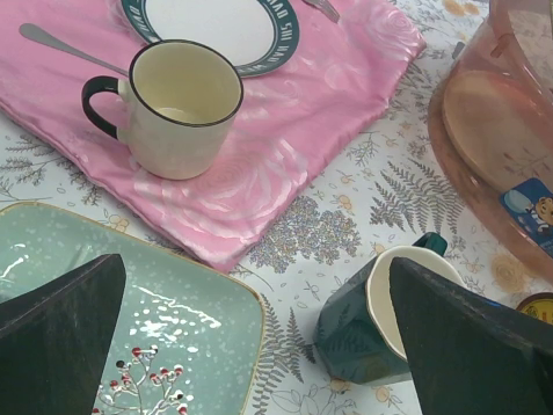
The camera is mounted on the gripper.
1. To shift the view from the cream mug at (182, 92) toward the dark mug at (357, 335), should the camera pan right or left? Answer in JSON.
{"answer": "right"}
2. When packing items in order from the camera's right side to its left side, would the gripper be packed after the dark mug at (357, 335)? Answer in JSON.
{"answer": "yes"}
